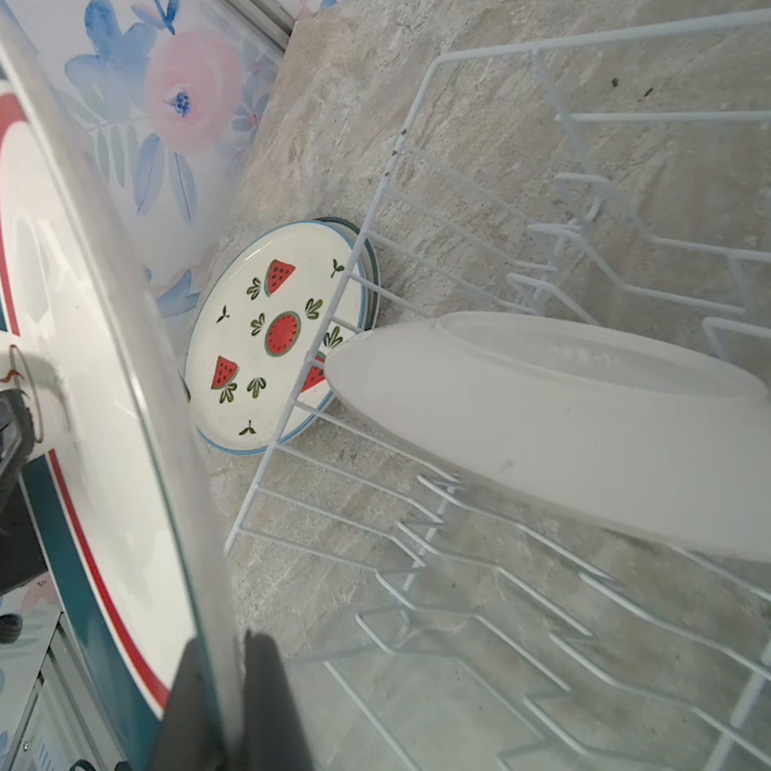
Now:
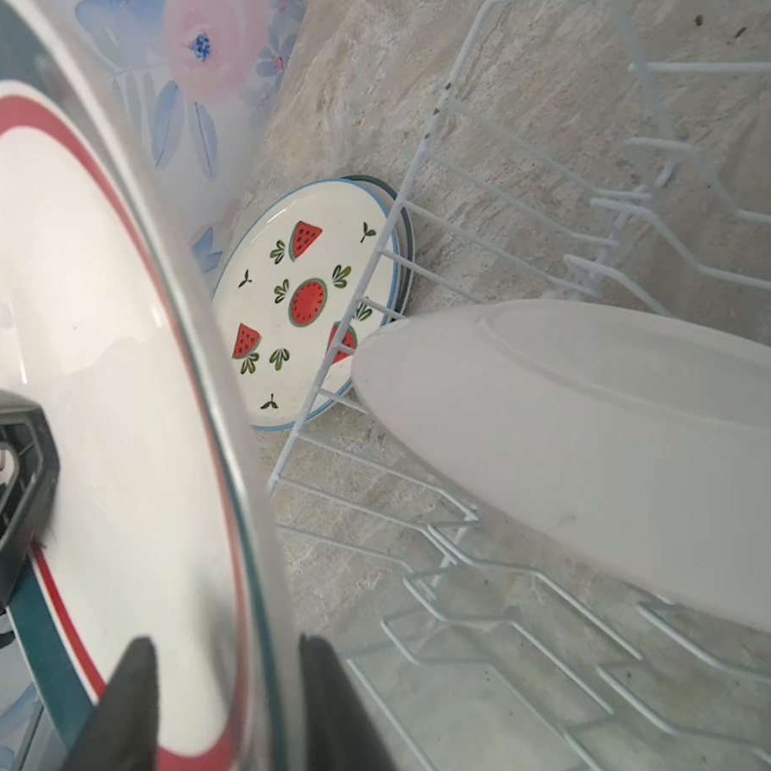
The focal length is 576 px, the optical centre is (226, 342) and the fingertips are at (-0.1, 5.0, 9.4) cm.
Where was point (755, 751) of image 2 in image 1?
[692, 710]
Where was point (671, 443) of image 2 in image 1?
[591, 405]
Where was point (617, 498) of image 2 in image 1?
[548, 446]
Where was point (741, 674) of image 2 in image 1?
[677, 637]
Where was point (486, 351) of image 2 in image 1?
[441, 345]
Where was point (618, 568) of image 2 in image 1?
[549, 498]
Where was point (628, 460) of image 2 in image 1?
[557, 418]
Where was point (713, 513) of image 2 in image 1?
[624, 454]
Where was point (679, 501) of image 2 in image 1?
[597, 446]
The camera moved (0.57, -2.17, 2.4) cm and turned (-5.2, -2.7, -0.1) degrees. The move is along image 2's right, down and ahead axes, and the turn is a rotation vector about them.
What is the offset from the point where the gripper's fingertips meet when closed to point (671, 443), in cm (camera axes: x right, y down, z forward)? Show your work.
Match in image 1: (591, 405)
Lens distortion: small
With the camera's turn undone = (591, 405) rotated by (5.2, 2.7, 0.1) degrees = (628, 354)
Shift in y = 354 − 443 = -89 px
Pixels from centre = 354 − 342 = 12 px
Depth = (focal length × move down − pixels from centre × move ahead) ÷ shift = (576 × (-2.17) − 12 × 2.4) ÷ (-89) = (-1249.92 − 28.8) ÷ (-89) = -1278.72 ÷ (-89) = 14.4 cm
Right of the camera = (x − centre x) × depth ÷ focal length = (671 − 226) × 14.4 ÷ 576 = 11.1 cm
Down from the camera = (y − centre y) × depth ÷ focal length = (443 − 342) × 14.4 ÷ 576 = 2.5 cm
From the fingertips = (right, down, depth) − fingertips = (11.1, 2.5, 14.4) − (-0.1, 5.0, 9.4) = (11.2, -2.5, 5.0) cm
If I closed now, would that point be between the fingertips? no
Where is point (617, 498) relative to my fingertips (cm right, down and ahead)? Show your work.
Match in image 1: (548, 446)
Lens distortion: small
With the camera's turn undone = (548, 446) rotated by (5.2, 2.7, 0.1) degrees = (580, 395)
Shift in y = 395 − 498 = -103 px
Pixels from centre = 395 − 342 = 53 px
Depth = (focal length × move down − pixels from centre × move ahead) ÷ shift = (576 × (-2.17) − 53 × 2.4) ÷ (-103) = (-1249.92 − 127.2) ÷ (-103) = -1377.12 ÷ (-103) = 13.4 cm
Right of the camera ≈ 9.2 cm
Down from the camera ≈ 3.4 cm
From the fingertips = (right, down, depth) − fingertips = (9.2, 3.4, 13.4) − (-0.1, 5.0, 9.4) = (9.3, -1.6, 4.0) cm
If I closed now, would that point be between the fingertips? no
